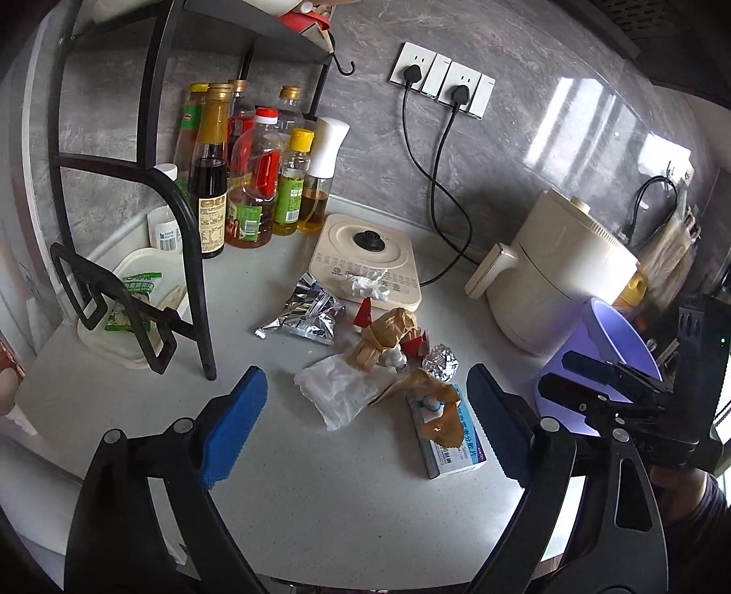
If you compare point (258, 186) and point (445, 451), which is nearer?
point (445, 451)

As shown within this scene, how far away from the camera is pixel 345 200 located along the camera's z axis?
533 mm

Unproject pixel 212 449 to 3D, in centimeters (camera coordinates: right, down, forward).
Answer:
(-4.3, 4.5, 6.3)

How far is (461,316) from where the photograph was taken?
44.7 cm

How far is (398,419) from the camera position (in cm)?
27.7

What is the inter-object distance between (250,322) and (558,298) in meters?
0.429

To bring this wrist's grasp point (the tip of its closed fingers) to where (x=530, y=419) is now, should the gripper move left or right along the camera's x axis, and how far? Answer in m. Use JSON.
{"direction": "right", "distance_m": 0.054}

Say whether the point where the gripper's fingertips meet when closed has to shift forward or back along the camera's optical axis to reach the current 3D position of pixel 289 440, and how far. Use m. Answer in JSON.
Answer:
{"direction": "forward", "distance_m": 0.096}

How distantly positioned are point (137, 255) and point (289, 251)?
24.3cm

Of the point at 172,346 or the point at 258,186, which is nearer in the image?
the point at 172,346

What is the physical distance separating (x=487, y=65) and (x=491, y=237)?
1.170 ft

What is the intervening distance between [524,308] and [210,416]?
1.472ft

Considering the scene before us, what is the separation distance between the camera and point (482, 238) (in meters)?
0.556

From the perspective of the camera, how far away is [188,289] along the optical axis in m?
0.165

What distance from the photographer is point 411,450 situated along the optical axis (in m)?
0.252

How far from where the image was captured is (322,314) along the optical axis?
312 millimetres

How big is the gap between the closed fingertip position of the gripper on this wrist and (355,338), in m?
0.218

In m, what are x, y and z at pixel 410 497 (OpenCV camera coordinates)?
(0.043, 0.193, 0.212)

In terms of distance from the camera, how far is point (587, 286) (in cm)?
32.4

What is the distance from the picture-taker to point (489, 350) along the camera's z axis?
0.404 metres

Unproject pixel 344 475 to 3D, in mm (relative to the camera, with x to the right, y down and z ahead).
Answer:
(-18, 165, 216)

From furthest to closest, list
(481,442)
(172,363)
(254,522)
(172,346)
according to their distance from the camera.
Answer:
(481,442) → (172,363) → (172,346) → (254,522)

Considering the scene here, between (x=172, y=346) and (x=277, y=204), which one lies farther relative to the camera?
(x=277, y=204)

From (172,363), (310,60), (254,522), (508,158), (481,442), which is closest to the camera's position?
(254,522)

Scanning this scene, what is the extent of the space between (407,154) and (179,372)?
0.487m

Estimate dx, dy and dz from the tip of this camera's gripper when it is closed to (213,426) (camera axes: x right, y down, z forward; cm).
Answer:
(-4.5, 0.5, -6.2)

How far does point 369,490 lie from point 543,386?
0.188 metres
